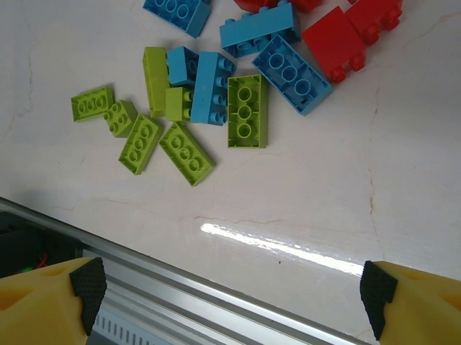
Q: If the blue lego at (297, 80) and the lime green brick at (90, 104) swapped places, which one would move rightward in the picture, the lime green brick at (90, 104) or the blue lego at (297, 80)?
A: the lime green brick
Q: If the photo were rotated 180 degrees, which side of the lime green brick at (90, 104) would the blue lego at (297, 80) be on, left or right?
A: left
